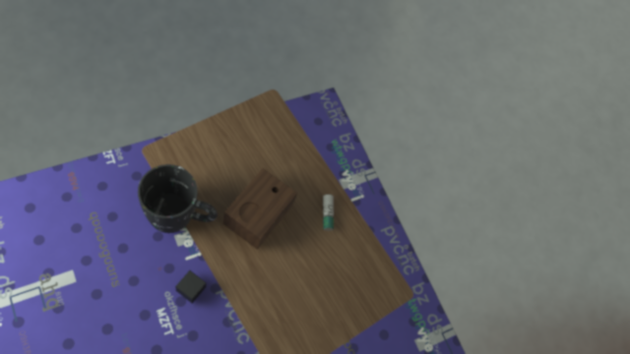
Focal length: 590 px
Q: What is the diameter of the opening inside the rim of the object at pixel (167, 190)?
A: 6.7 cm
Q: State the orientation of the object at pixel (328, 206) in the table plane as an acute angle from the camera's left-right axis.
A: 90 degrees
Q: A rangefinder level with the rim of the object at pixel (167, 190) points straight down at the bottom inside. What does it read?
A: 7.7 cm
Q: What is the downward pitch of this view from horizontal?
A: 64 degrees
